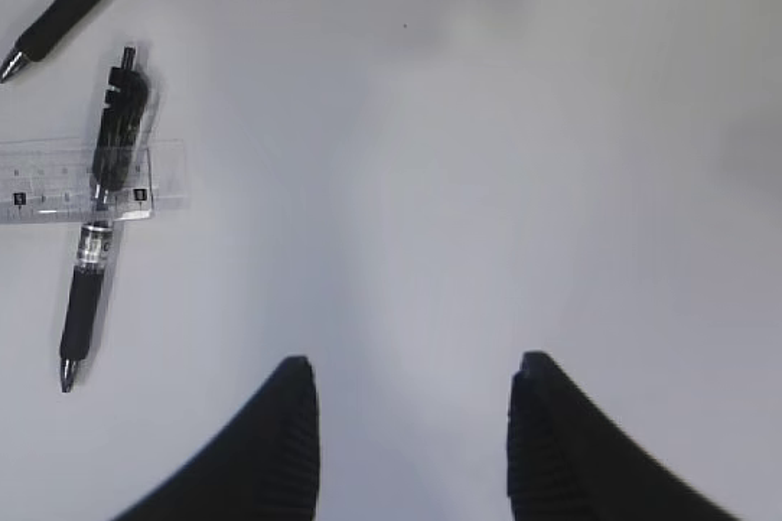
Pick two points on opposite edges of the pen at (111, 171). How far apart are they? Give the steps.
True span ≈ 14.7 cm
Endpoints: (67, 392), (135, 52)
Apparent span = √((135 - 67)² + (392 - 52)²) = 347 px
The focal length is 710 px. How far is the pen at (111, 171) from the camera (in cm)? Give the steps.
Depth = focal length × true span / apparent span = 710 × 14.7 / 347 = 30.1 cm
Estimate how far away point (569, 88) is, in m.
0.307
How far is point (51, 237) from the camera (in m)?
0.303
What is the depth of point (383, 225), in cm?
30.9
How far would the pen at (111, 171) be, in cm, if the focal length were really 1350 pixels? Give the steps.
Depth = focal length × true span / apparent span = 1350 × 14.7 / 347 = 57.2 cm
